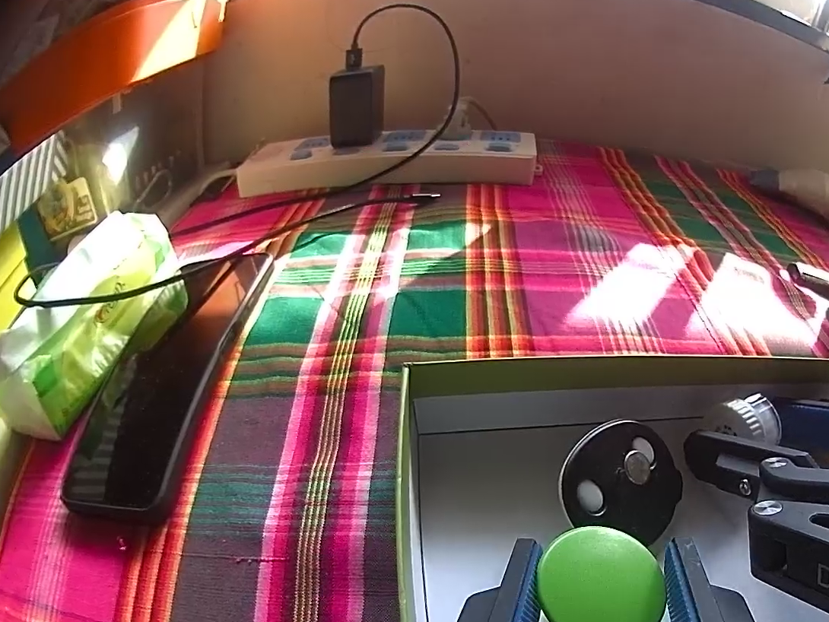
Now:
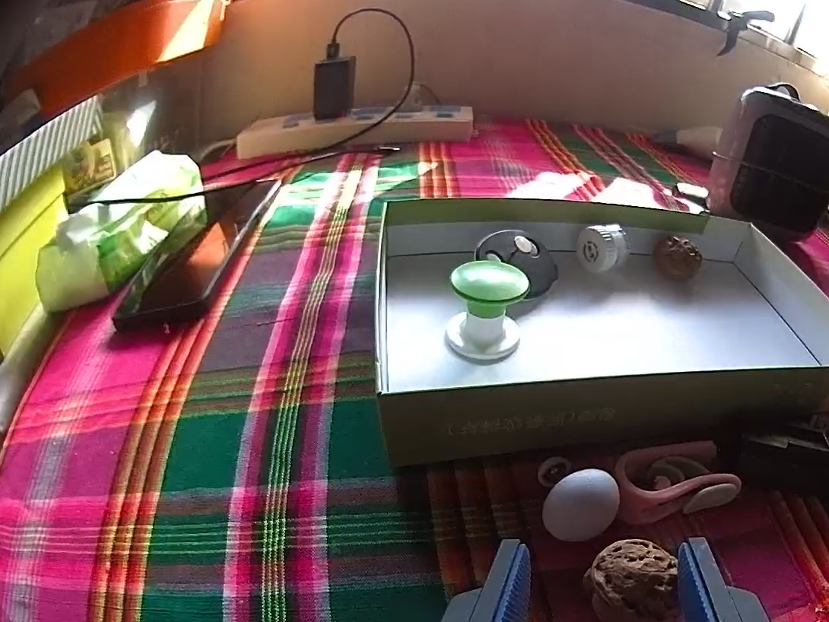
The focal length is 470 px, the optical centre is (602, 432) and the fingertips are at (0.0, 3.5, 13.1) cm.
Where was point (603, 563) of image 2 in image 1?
out of view
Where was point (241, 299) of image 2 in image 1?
[212, 497]
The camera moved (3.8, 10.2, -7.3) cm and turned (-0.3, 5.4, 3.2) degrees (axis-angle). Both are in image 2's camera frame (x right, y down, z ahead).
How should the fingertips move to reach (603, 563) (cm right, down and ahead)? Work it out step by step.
In image 1: out of view, so can't triangulate
Depth ≈ 12.7 cm
Right of the camera = (x − centre x) × depth ÷ focal length = (603 − 602) × 12.7 ÷ 470 = 0.0 cm
Down from the camera = (y − centre y) × depth ÷ focal length = (563 − 432) × 12.7 ÷ 470 = 3.5 cm
Offset = (right, down, depth) − fingertips = (0.0, 3.5, 12.7) − (0.0, 3.5, 13.1) = (0.0, 0.0, -0.4) cm
Between the fingers? yes
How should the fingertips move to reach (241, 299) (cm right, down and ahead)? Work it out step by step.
In image 1: (212, 497)
Lens distortion: too large to triangulate
Depth ≈ 18.7 cm
Right of the camera ≈ -19.2 cm
Down from the camera ≈ -7.1 cm
Offset = (right, down, depth) − fingertips = (-19.2, -7.1, 18.7) − (0.0, 3.5, 13.1) = (-19.2, -10.6, 5.6) cm
Between the fingers? no
